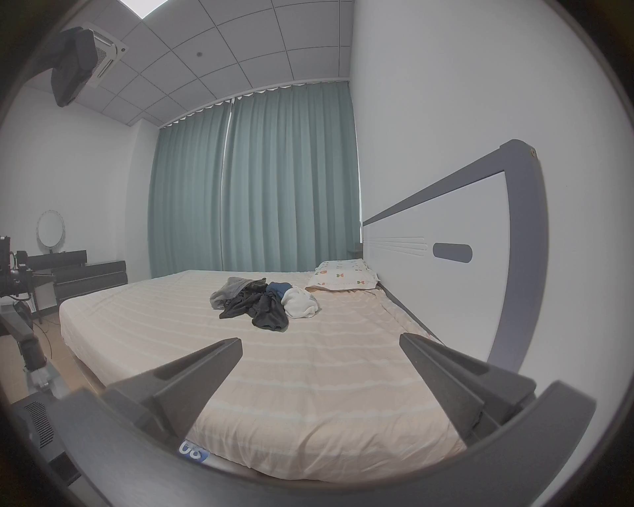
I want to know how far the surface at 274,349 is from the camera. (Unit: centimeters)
44.0 cm
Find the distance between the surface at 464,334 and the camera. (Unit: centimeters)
28.1 cm
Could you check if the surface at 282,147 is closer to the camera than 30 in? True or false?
false
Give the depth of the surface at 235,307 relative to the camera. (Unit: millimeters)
684 mm
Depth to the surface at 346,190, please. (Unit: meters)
1.861 m
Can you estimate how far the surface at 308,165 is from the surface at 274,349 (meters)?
1.918 m
